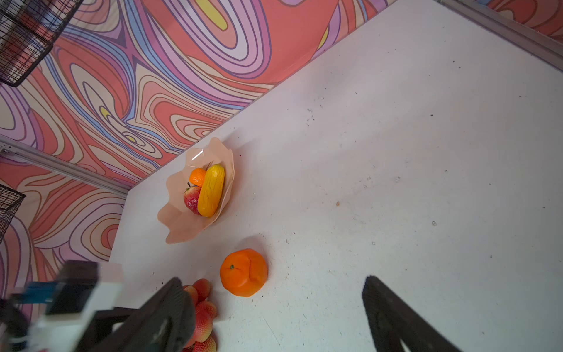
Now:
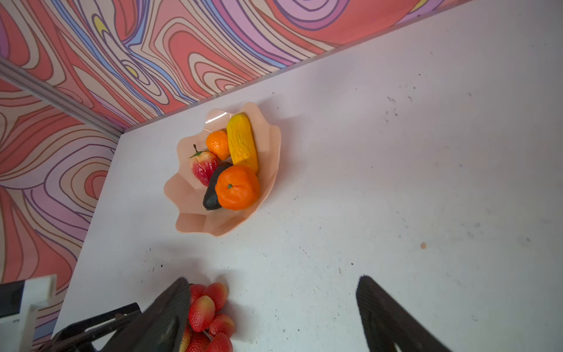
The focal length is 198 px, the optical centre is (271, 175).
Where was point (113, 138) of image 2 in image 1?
[122, 196]
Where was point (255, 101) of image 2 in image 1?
[222, 137]
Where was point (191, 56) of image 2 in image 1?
[172, 117]
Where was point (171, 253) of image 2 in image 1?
[169, 270]
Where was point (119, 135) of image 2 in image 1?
[126, 192]
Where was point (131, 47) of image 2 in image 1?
[128, 122]
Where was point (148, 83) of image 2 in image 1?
[144, 144]
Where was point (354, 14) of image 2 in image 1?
[279, 61]
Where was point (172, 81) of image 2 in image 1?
[162, 138]
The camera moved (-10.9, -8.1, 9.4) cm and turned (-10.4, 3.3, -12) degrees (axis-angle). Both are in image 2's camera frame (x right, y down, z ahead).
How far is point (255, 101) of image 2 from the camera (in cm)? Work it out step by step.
Same point in image 1: (222, 137)
Lens distortion: small
With the camera's turn undone = (222, 137) rotated by (10.4, -3.3, 12) degrees = (220, 86)
Disparity in x = 220 − 255 = -35 px
Pixels from centre = 220 − 271 = -51 px
Depth = (focal length × move right − pixels from centre × move ahead) ÷ disparity = (198 × (-10.9) − (-51) × 9.4) ÷ (-35) = (-2158.2 − (-479.4)) ÷ (-35) = -1678.8 ÷ (-35) = 48.0 cm
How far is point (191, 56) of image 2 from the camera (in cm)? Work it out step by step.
Same point in image 1: (172, 117)
Lens distortion: small, but non-square pixels can throw off triangulation
Depth by eye ≈ 49.7 cm
